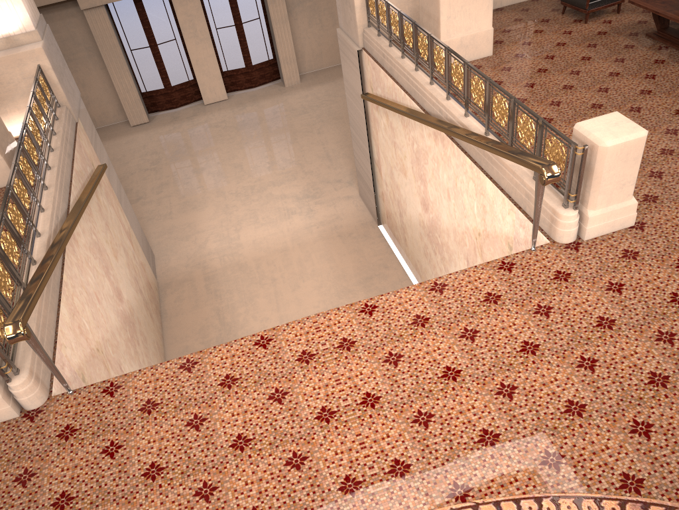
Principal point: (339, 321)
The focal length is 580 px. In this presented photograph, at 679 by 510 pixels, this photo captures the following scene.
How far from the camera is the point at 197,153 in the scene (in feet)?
43.0

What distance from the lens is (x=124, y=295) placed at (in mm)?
7342

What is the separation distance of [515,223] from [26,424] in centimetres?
421

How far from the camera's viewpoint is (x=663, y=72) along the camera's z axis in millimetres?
6399

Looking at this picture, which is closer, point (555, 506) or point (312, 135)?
point (555, 506)

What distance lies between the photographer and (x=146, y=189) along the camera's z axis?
12.3 meters

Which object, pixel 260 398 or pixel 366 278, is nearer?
pixel 260 398

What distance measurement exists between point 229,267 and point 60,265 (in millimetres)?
4668

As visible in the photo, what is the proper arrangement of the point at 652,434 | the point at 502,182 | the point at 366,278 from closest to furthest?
the point at 652,434, the point at 502,182, the point at 366,278

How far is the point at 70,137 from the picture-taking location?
23.6 ft

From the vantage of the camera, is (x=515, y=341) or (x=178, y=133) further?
(x=178, y=133)

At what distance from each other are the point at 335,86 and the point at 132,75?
4929 millimetres

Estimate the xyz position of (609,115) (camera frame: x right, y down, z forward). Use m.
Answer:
(2.00, -1.54, 4.34)

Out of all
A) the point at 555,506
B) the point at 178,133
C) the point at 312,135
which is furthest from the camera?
the point at 178,133

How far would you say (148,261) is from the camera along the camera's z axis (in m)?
9.75

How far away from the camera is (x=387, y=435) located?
142 inches

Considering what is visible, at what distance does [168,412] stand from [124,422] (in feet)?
0.99

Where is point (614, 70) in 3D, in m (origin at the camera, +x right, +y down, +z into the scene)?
(3.10, -2.84, 6.60)

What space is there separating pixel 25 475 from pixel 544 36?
7586mm

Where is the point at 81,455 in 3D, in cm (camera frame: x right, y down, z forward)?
(-169, 87, 383)

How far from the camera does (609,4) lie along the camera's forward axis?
754cm

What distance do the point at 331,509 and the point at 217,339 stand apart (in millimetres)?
5800

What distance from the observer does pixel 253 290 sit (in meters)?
9.44
